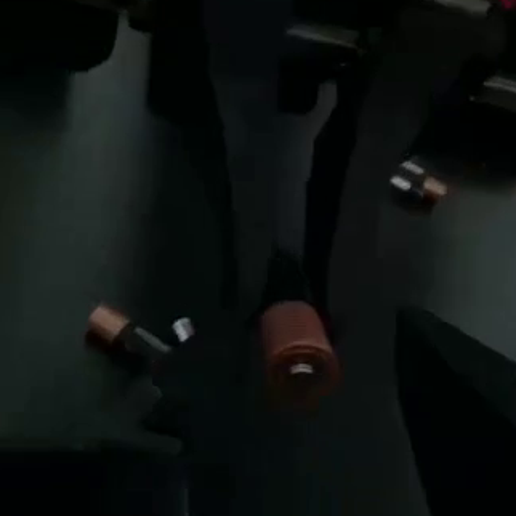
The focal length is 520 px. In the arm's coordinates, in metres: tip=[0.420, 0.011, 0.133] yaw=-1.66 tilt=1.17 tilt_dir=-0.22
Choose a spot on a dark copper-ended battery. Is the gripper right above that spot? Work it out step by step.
Dark copper-ended battery: pixel (303, 367)
Where the gripper would land: (309, 328)
Offset right in the image ≈ -0.005 m
Offset up in the image ≈ -0.013 m
Image right, in the arm's axes = (cos(yaw), sin(yaw)) = (cos(-1.66), sin(-1.66)) = (-0.089, -0.996)
Image up, in the arm's axes = (-sin(yaw), cos(yaw)) = (0.996, -0.089)
Move = offset right × image right + offset up × image up = -0.005 × (-0.089, -0.996) + (-0.013) × (0.996, -0.089) = (-0.013, 0.006) m
New position = tip + move = (0.420, 0.011) + (-0.013, 0.006) = (0.407, 0.017) m
Length of the move = √((-0.013)² + 0.006²) = 0.014 m
Lined up (within 0.02 m)? 0.014 < 0.02, so yes
